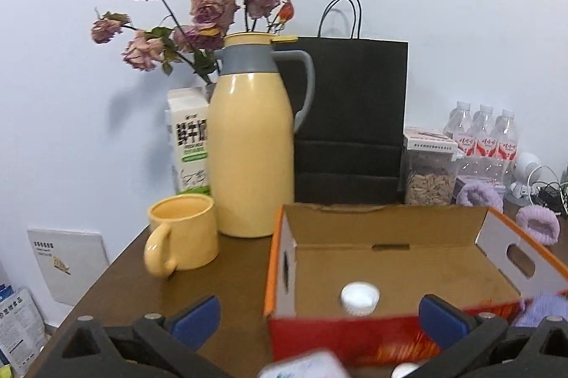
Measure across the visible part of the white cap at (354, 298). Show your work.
Actual span ≈ 4.2 cm
Edges: (340, 297), (379, 300)
Span in pixels = sqrt((379 - 340)^2 + (300 - 297)^2) = 39 px
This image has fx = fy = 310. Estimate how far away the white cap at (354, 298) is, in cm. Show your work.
Depth = focal length * actual span / span in pixels = 310 * 4.2 / 39 = 33.4 cm
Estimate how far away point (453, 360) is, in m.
0.069
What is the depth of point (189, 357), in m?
0.070
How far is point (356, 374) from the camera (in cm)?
24.5
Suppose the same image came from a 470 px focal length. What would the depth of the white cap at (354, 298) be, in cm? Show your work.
Depth = focal length * actual span / span in pixels = 470 * 4.2 / 39 = 50.6 cm
